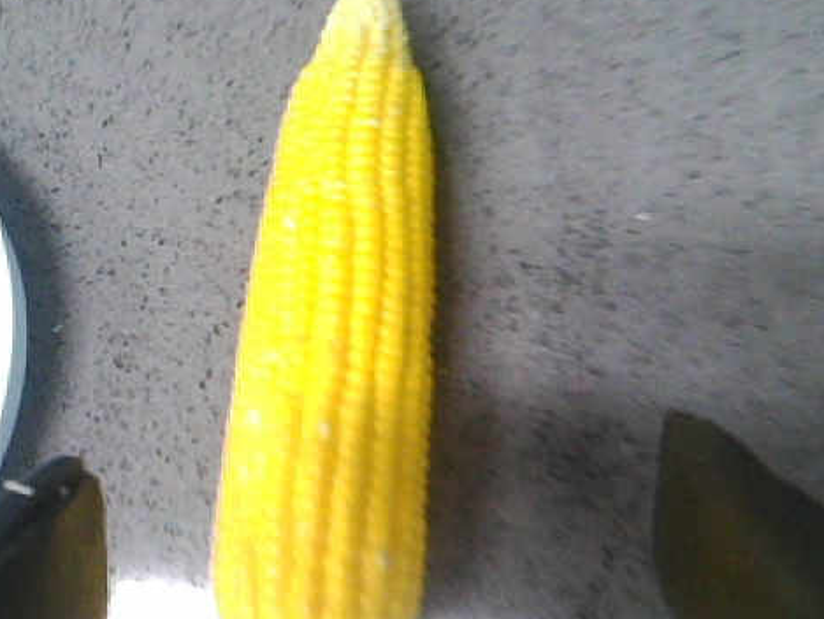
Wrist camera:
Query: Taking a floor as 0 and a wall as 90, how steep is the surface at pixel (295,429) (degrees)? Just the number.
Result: 2
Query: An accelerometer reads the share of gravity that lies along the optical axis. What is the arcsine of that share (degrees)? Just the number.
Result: 74
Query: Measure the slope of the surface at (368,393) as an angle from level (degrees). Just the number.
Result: 33
